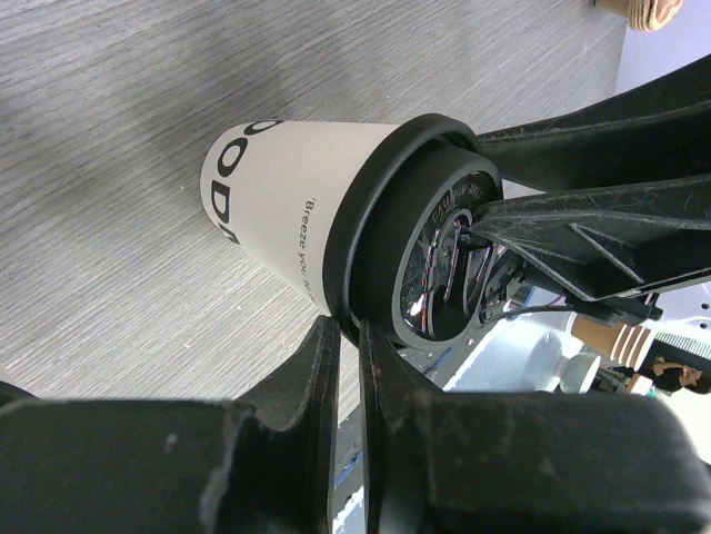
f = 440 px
How far back from point (450, 251) is point (404, 108) along the optical axis? No need to be exact.
6 inches
How far back from point (83, 213) is point (286, 332) along the optical axis? No need to be exact.
4 inches
How far back from point (633, 190) is point (281, 332) along the optical axis? No need to be exact.
5 inches
Is point (38, 147) nearer than 8 inches to the camera or not? True or false?
true
Roughly how far is point (450, 251) from point (281, 332) in the actual scene? No need to be exact.
6 inches
